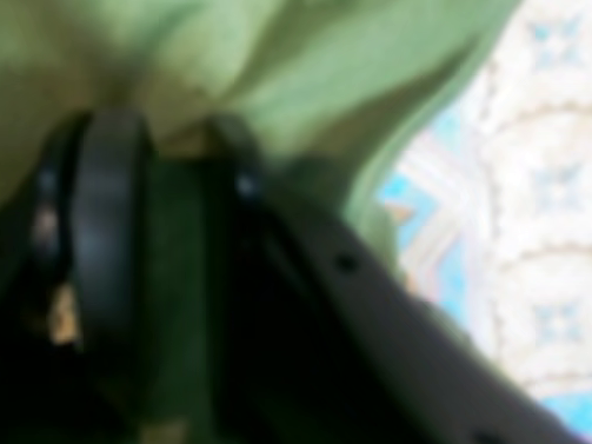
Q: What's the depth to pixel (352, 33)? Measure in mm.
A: ~111 mm.
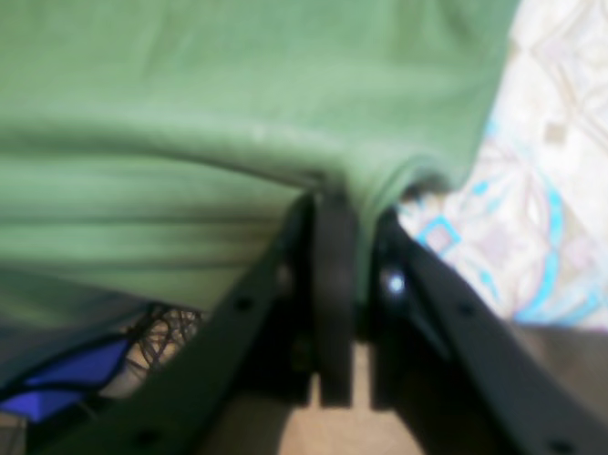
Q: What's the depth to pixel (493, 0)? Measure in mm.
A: ~168 mm.
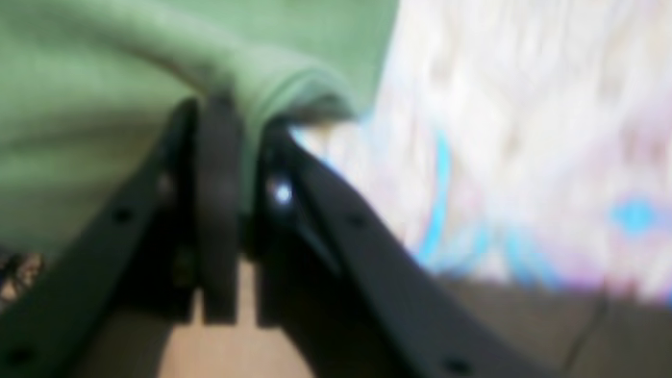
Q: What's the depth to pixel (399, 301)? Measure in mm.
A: ~69 mm.
